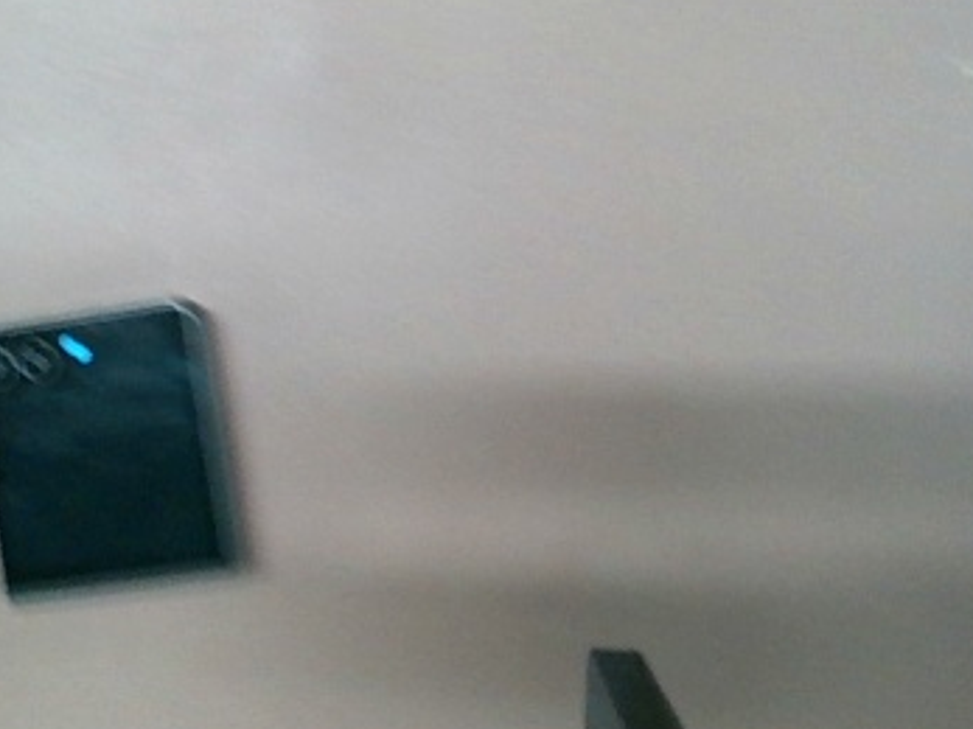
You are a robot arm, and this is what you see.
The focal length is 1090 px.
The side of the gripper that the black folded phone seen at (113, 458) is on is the left.
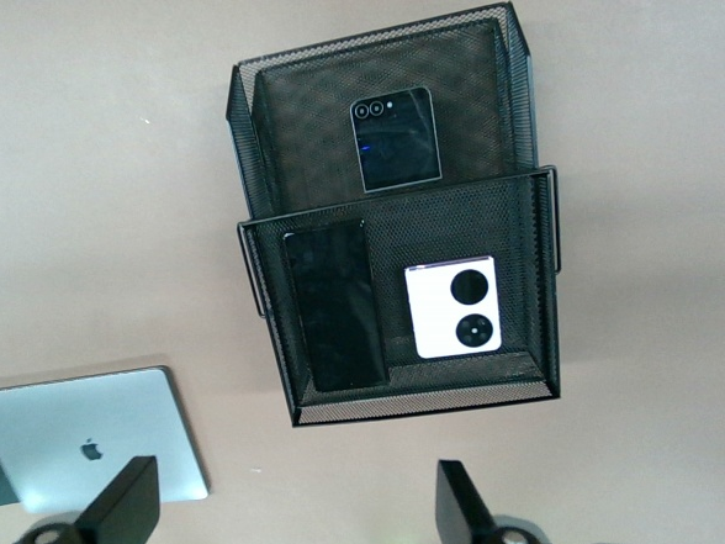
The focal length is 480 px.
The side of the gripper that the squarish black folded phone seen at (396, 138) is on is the right.
